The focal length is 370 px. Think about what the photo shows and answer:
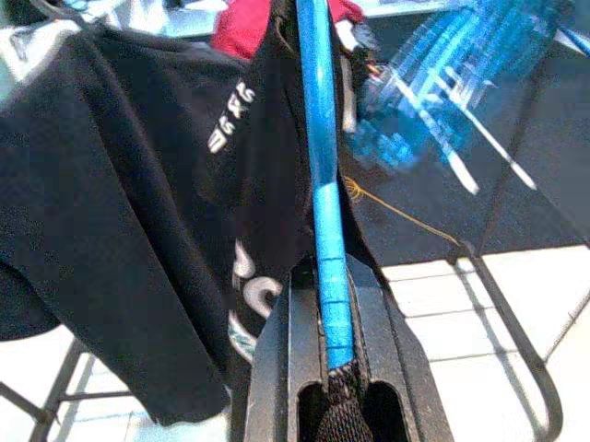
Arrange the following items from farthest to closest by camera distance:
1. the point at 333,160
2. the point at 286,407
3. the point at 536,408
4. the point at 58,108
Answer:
the point at 536,408 > the point at 58,108 > the point at 333,160 > the point at 286,407

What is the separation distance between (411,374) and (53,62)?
367 millimetres

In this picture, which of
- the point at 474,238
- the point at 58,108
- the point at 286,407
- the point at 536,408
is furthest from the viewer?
the point at 474,238

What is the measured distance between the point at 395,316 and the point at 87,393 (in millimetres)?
1083

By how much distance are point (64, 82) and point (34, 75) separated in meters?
0.021

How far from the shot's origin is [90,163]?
13.87 inches

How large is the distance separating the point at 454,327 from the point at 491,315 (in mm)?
98

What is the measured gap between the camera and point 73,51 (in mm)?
319

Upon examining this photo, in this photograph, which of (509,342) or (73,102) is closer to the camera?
(73,102)

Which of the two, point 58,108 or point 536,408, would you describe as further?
point 536,408

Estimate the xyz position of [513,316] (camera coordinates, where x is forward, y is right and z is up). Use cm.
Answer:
(92.1, 54.2, -25.1)

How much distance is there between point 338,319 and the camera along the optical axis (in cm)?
7.6

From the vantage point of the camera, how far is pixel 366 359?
6.9 cm

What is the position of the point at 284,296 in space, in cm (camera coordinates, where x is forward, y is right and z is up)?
(8.3, -0.2, -1.8)

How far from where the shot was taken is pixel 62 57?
0.315 metres

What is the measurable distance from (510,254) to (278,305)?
115.3cm

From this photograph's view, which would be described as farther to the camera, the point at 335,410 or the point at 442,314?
the point at 442,314

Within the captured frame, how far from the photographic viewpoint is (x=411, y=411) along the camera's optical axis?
6.3cm

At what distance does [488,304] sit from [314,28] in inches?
40.99

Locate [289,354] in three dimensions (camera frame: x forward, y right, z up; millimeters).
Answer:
(70, -1, -26)

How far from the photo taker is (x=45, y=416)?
843 millimetres

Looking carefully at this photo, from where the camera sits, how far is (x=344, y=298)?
79mm

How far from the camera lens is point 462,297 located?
988 millimetres
